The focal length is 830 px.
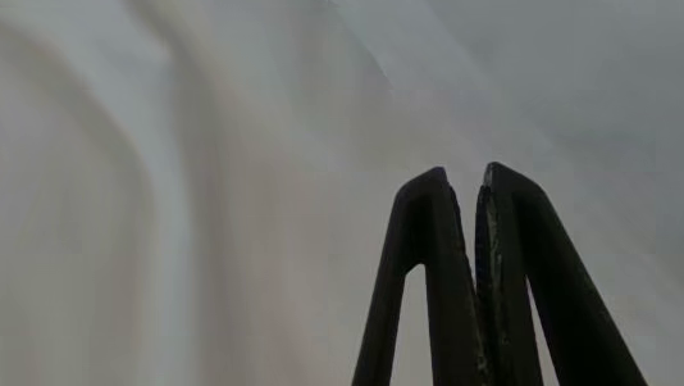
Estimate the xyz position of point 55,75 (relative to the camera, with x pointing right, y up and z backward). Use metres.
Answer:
(-0.086, 0.035, -0.259)

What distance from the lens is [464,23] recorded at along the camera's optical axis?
26.9 cm

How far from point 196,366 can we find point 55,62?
0.10m

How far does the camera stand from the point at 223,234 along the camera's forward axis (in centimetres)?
25.7

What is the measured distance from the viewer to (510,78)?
0.860ft

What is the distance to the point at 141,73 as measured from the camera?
0.854 feet

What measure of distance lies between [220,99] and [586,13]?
12.1cm

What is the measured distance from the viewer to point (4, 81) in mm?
258

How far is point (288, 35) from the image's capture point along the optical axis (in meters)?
0.27

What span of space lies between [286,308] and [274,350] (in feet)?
0.04

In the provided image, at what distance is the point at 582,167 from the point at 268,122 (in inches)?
3.88

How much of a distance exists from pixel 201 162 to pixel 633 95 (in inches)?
5.43

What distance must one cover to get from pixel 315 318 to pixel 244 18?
0.316 feet

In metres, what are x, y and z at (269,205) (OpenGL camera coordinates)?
(-0.022, -0.004, -0.258)

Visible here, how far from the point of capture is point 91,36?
26.0 cm

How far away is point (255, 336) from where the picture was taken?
0.25m

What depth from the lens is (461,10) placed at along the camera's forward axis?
0.27 m

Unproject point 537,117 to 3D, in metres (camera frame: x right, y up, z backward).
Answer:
(0.062, 0.024, -0.256)
